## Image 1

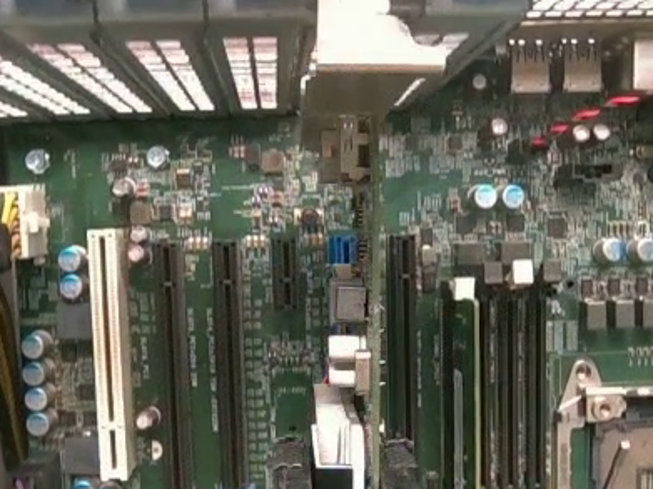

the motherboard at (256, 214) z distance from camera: 9.2 inches
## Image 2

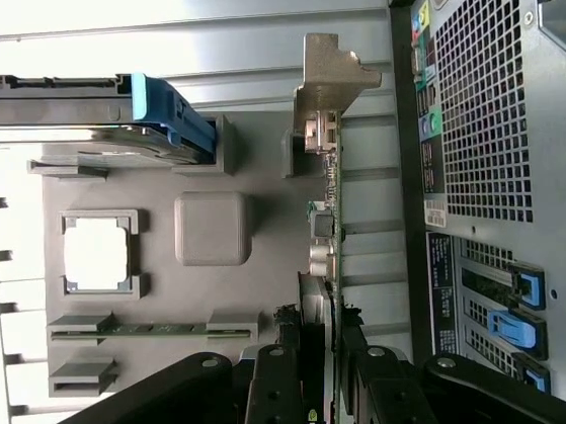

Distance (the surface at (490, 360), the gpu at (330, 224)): 6.3 inches
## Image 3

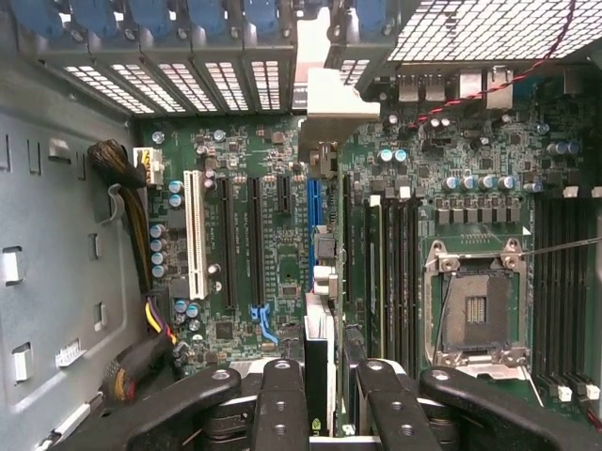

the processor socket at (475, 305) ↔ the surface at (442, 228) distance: 2.4 inches
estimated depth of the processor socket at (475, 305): 10.5 inches
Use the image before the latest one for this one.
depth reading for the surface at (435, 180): 10.1 inches
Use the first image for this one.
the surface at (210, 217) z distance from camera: 9.1 inches
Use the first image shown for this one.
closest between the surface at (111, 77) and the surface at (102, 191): the surface at (111, 77)
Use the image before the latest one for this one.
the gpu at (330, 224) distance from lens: 6.2 inches
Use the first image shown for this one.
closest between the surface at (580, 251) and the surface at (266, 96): the surface at (266, 96)
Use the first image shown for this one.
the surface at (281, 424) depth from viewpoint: 9.3 inches
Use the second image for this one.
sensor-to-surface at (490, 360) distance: 9.4 inches
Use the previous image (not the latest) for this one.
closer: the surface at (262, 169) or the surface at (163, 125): the surface at (163, 125)
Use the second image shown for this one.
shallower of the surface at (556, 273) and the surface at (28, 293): the surface at (556, 273)
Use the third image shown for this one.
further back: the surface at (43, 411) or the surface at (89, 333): the surface at (89, 333)
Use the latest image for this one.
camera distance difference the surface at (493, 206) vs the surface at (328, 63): 3.8 inches
